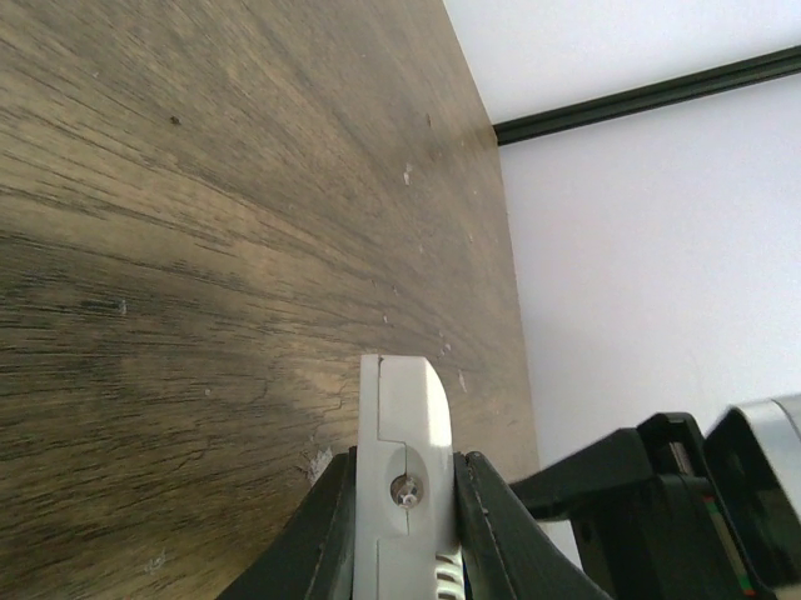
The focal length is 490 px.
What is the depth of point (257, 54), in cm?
15.8
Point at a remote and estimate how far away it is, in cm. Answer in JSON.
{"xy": [403, 413], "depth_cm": 8.2}
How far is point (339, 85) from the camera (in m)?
0.220
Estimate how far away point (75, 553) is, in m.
0.081
